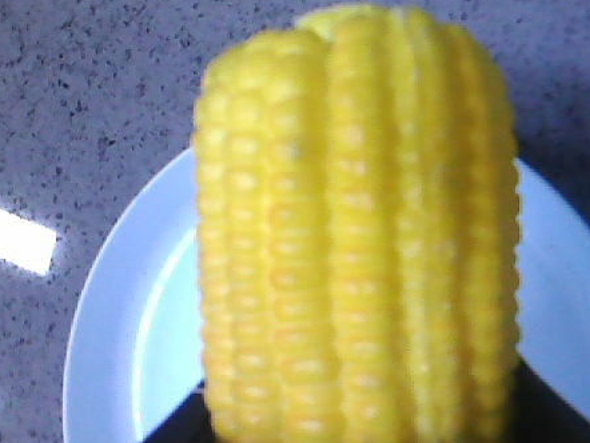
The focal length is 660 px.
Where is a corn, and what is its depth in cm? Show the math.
Position in the image: (353, 140)
Edge pixels: (202, 295), (517, 280)
Apparent span = √((517 − 202)² + (295 − 280)²) = 315 px
True span ≈ 4.1 cm
Distance from the camera = focal length × true span ÷ apparent span = 660 × 4.1 ÷ 315 = 8.6 cm
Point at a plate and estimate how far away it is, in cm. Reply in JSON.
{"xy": [134, 350], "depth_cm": 23.2}
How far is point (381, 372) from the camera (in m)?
0.078
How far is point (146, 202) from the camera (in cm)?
22.2
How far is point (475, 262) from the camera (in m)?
0.082
